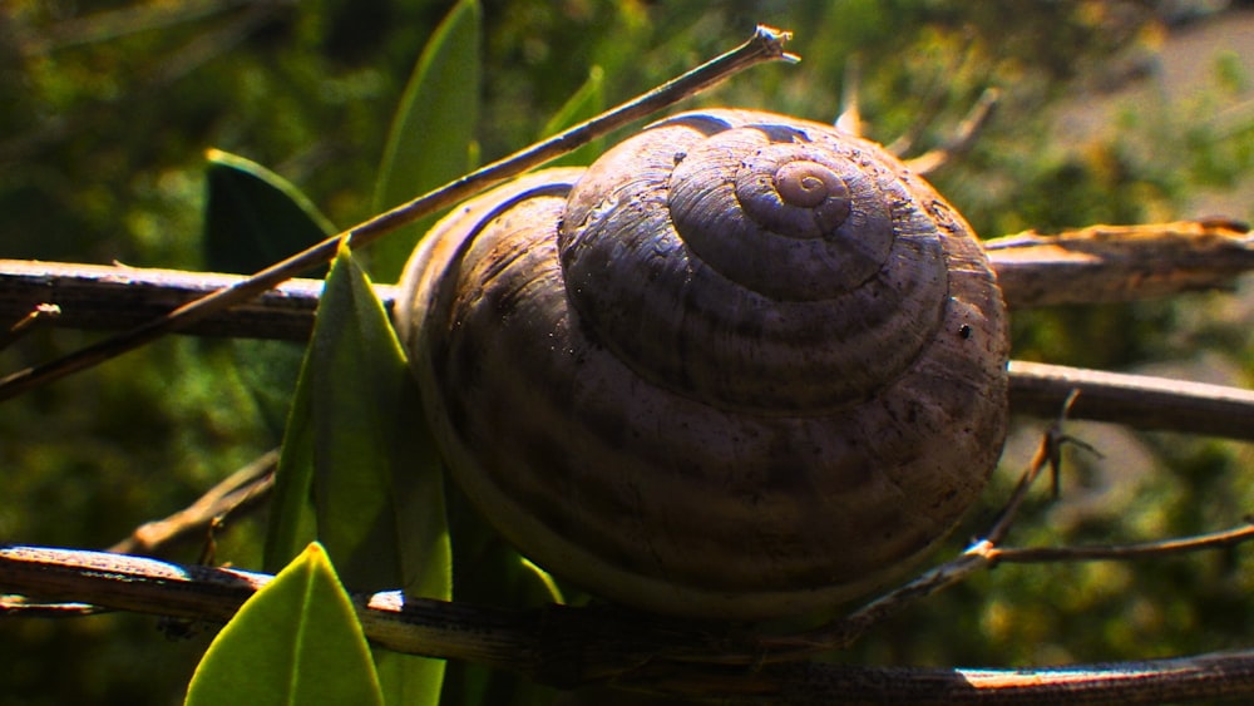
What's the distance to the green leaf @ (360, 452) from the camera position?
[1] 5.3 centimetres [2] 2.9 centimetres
[1] 5.3 centimetres
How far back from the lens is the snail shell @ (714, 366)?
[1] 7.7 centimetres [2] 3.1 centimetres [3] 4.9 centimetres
[3] 4.9 centimetres
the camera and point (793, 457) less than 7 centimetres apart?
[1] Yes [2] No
[1] Yes
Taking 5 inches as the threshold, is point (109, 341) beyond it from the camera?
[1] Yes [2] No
[2] No
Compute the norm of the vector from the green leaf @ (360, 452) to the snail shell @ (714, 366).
1.3 centimetres
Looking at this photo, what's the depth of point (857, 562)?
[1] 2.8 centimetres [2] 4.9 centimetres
[2] 4.9 centimetres
